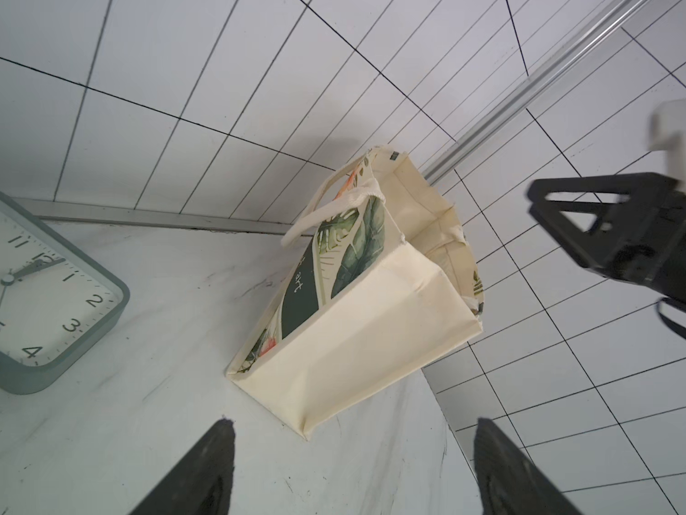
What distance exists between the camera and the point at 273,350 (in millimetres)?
330

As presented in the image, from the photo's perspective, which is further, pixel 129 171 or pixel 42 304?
pixel 129 171

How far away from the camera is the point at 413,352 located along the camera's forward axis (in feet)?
0.994

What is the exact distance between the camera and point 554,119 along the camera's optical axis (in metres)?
0.561

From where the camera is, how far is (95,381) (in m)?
0.275

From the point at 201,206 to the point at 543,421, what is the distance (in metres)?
0.697

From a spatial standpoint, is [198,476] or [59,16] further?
[59,16]

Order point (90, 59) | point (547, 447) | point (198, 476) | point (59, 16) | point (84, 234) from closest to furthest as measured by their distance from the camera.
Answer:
point (198, 476), point (59, 16), point (90, 59), point (84, 234), point (547, 447)

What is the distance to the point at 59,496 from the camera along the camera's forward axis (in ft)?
0.749

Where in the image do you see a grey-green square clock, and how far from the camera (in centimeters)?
[3, 287], 23.9 centimeters

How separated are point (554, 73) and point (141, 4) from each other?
63.2cm

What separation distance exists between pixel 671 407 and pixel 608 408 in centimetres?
7.8

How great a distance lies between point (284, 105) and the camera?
0.383 meters

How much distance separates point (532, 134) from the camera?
1.913ft

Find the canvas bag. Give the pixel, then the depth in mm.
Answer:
[369,335], 314 mm

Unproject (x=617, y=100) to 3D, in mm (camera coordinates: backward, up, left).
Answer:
(-506, 246, -457)

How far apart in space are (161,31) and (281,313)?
26.8 centimetres

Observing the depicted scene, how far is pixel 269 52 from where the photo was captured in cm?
31.9

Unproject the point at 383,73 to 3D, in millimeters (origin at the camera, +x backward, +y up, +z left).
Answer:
(-413, 231, -55)
